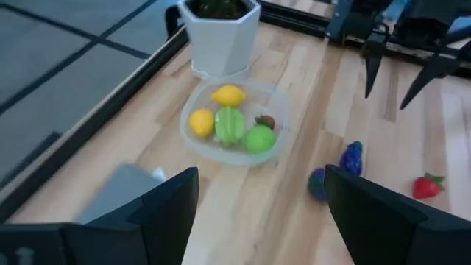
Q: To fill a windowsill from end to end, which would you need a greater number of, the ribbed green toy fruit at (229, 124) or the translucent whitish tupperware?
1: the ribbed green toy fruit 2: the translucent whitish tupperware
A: 1: the ribbed green toy fruit
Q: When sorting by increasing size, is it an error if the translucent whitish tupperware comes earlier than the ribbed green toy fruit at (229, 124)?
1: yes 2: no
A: 1: yes
